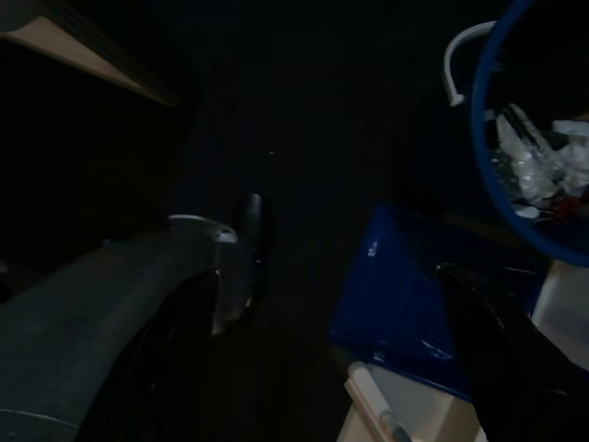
A straight line from the surface at (185,145) to the surface at (371,344) would be 17.6 inches long.
A straight line from the surface at (332,297) to the surface at (358,220) would be 5.4 inches long.
A straight line from the surface at (216,228) to the surface at (520,182) would be 11.4 inches long.
In this image, the depth of the surface at (185,145) is roughly 24.4 inches.
Measured from the camera, the surface at (358,220) is 24.8 inches away.
Of the pair the surface at (371,344) and the surface at (573,84), the one farther out is the surface at (371,344).
From the camera's viewpoint, the farther of the surface at (332,297) and the surface at (216,228) is the surface at (332,297).
Measured from the camera, the surface at (520,182) is 14.0 inches away.
